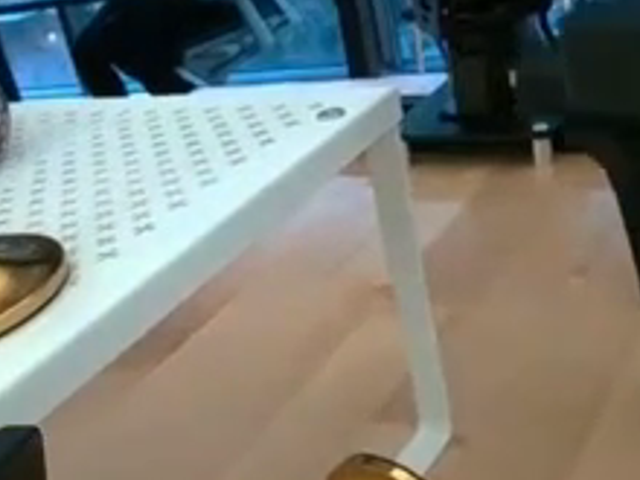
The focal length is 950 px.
[INFO] the spot at pixel (x=466, y=18) z distance from camera: 0.637 metres
[INFO] the spot at pixel (x=248, y=237) z distance from camera: 0.274 metres
[INFO] the spot at pixel (x=193, y=42) z distance from camera: 3.202 metres
[INFO] the spot at pixel (x=234, y=97) z distance from camera: 0.381 metres
